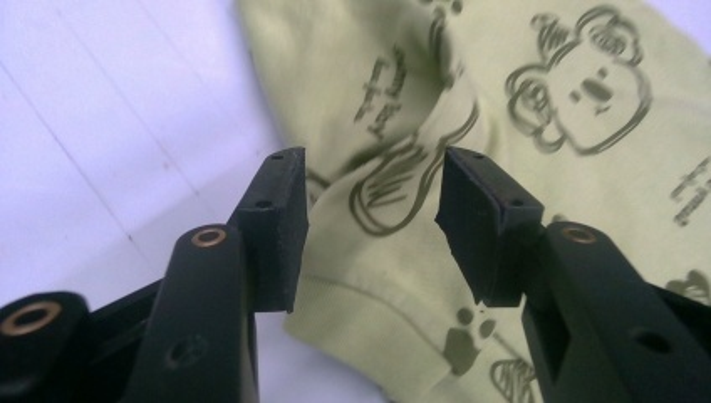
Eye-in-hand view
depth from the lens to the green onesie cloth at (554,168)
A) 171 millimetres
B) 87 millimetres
A
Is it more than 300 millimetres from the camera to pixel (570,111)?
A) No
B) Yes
A
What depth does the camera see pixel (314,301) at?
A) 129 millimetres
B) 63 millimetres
A
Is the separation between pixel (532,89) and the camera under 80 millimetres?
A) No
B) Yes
A
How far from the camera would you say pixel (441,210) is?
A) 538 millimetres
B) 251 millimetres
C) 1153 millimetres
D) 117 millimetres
D
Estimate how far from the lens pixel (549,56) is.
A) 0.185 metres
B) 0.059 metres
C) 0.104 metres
A
